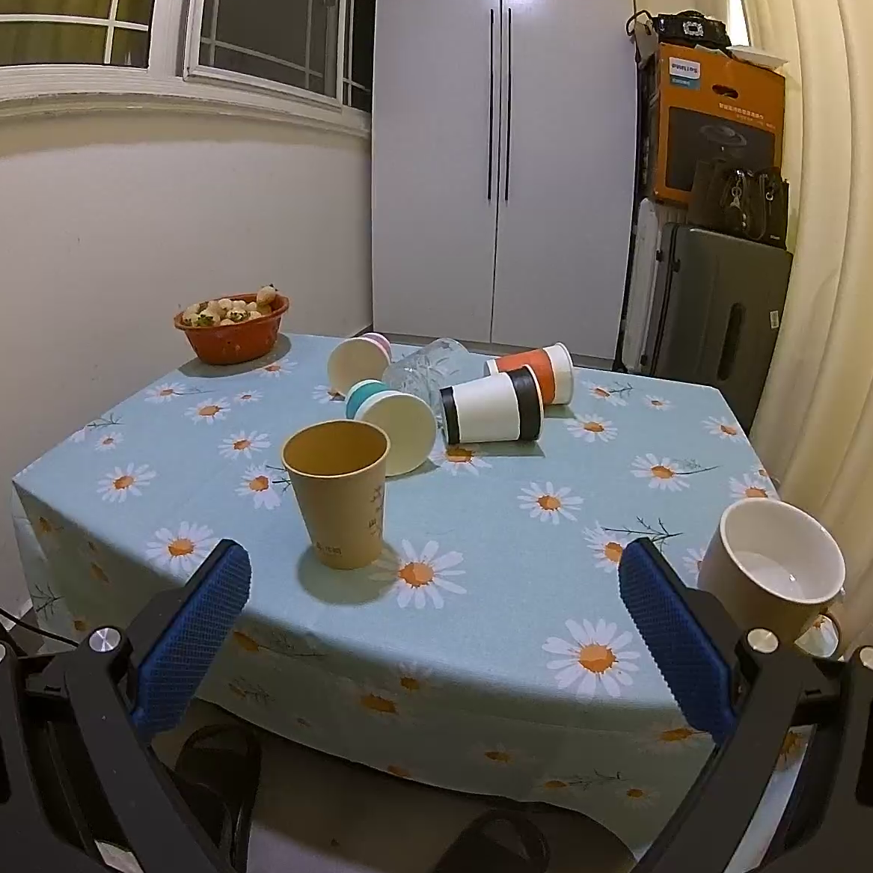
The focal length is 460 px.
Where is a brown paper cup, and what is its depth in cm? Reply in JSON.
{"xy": [337, 492], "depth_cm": 26.5}
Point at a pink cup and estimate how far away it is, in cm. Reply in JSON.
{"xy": [360, 360], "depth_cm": 51.9}
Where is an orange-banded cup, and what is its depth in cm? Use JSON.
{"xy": [552, 368], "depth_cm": 49.1}
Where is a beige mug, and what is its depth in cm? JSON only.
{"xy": [773, 565], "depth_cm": 25.7}
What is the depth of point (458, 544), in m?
0.33
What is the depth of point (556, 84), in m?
1.28
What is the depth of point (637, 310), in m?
1.50
